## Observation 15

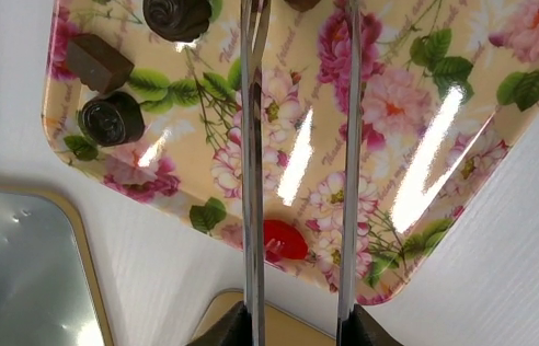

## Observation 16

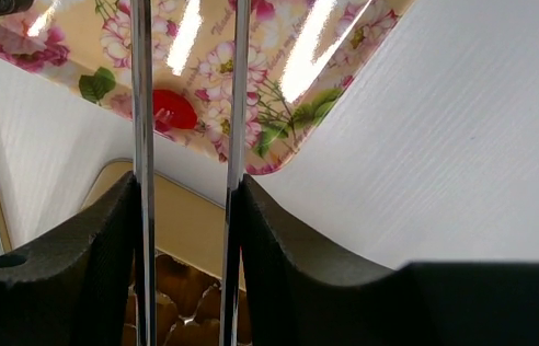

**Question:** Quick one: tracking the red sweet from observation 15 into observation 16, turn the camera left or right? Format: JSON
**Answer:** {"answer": "left"}

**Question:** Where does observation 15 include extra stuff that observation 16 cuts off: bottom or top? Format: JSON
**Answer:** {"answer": "top"}

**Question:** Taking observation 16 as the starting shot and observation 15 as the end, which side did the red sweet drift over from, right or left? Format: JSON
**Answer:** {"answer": "left"}

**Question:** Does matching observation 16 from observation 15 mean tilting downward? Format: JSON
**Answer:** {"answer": "yes"}

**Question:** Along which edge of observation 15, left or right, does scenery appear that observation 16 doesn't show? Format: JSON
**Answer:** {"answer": "left"}

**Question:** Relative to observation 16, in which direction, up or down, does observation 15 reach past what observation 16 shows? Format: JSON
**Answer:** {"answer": "up"}

